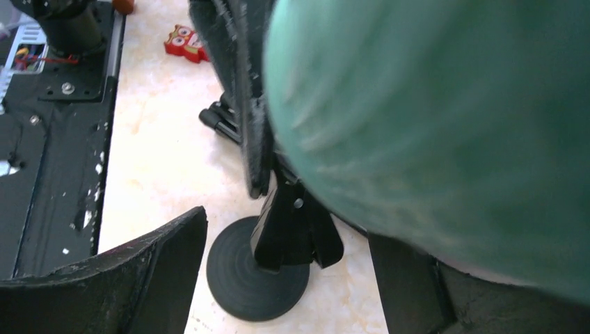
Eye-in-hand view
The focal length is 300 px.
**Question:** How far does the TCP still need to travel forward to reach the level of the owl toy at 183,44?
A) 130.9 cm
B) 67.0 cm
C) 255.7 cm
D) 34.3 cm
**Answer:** D

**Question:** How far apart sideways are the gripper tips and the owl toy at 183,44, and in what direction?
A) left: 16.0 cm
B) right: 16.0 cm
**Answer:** A

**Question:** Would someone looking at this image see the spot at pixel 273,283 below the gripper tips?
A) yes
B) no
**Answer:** A

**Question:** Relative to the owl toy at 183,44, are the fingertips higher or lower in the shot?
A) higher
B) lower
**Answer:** B

